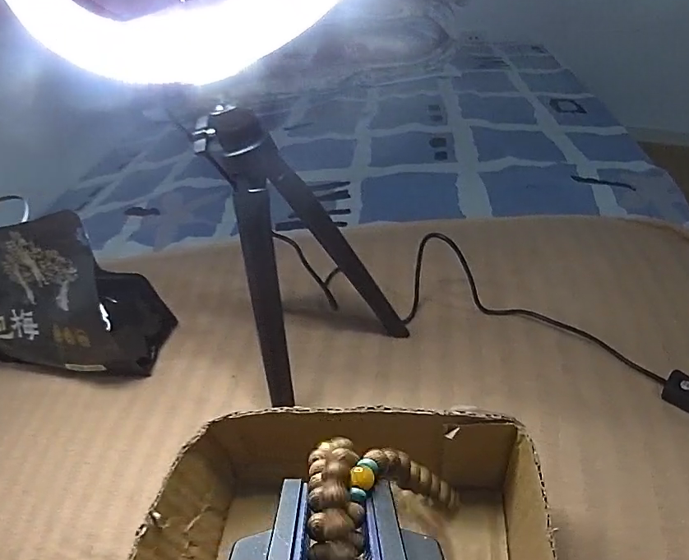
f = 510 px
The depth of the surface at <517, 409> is 299 millimeters.
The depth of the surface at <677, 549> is 198 millimeters.
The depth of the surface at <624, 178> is 549 millimeters.
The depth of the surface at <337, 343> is 377 millimeters.
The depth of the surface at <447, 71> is 1025 millimeters.
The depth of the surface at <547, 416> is 290 millimeters.
